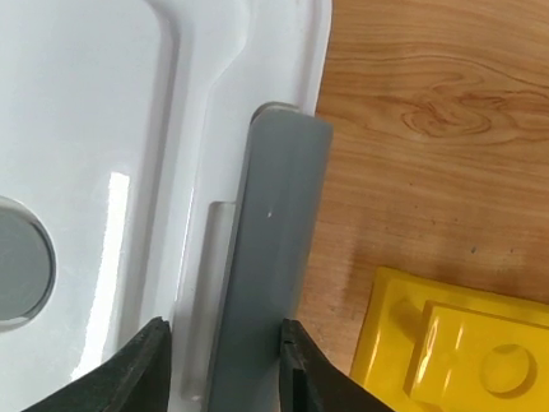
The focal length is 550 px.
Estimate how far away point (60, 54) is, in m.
0.146
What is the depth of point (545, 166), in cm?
28.7
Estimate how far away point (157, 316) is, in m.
0.151
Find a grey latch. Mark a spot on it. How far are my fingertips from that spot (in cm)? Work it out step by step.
Where the fingertips would meet: at (225, 334), depth ~ 14.9 cm
Grey latch: at (287, 134), depth ~ 13.7 cm
Forward = object depth - fingertip depth = 13.7 - 14.9 = -1.2 cm
Right of the fingertips ~ 1.6 cm
Down from the fingertips ~ -5.1 cm
Distance = sqrt(forward**2 + right**2 + down**2) = sqrt((-1.2)**2 + 1.6**2 + (-5.1)**2) = 5.5 cm
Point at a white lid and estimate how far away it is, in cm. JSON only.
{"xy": [51, 86], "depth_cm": 14.7}
